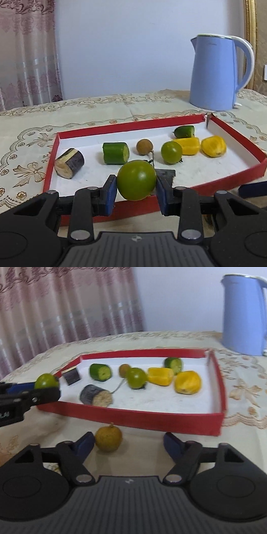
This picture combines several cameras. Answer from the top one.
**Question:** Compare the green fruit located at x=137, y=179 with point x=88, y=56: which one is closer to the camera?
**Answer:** The green fruit located at x=137, y=179.

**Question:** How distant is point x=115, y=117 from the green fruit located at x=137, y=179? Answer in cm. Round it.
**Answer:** 36 cm.

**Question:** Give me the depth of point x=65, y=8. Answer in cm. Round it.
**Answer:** 105 cm.

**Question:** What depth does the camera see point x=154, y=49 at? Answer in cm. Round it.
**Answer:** 111 cm.

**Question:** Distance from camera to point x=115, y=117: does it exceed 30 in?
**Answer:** No.

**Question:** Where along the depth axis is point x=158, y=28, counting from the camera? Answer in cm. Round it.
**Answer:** 104 cm.

